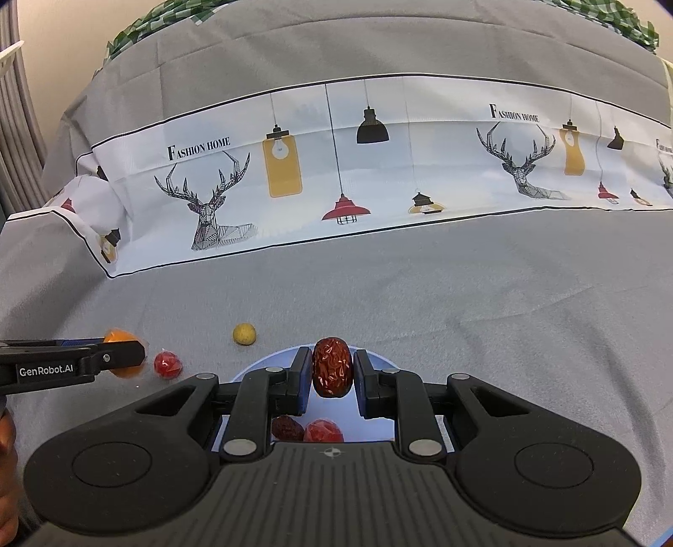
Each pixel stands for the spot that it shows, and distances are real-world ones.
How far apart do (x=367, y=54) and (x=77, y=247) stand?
0.61 meters

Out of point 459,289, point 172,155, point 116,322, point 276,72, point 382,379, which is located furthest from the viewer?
point 172,155

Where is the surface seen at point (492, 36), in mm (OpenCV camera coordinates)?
(308, -475, 410)

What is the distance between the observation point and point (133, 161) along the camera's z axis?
49.9 centimetres

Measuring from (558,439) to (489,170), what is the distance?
60.7 cm

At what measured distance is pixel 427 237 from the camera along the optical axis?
45.5cm

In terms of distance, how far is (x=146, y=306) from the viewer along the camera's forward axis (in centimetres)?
41.9

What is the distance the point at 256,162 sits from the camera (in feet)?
1.78

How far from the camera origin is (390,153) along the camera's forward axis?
53.1cm

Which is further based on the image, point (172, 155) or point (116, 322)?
point (172, 155)

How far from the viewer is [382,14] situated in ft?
1.35

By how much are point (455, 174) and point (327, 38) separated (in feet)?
1.14

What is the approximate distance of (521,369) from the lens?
0.27 metres

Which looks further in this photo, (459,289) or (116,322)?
(116,322)

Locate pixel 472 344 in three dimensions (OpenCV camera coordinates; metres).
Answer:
(0.147, 0.066, 0.306)

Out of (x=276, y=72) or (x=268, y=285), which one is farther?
(x=276, y=72)

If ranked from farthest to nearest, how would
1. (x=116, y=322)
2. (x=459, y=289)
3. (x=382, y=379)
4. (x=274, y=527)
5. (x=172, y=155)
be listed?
(x=172, y=155)
(x=116, y=322)
(x=459, y=289)
(x=382, y=379)
(x=274, y=527)

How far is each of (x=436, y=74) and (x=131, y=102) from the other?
596mm

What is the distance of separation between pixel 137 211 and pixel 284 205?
1.009 ft

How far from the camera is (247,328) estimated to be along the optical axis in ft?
1.15

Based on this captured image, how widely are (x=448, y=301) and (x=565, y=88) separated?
57.1cm

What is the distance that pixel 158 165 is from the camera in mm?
516

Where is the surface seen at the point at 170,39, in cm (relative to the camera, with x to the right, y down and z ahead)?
(-32.6, -48.3, 42.2)
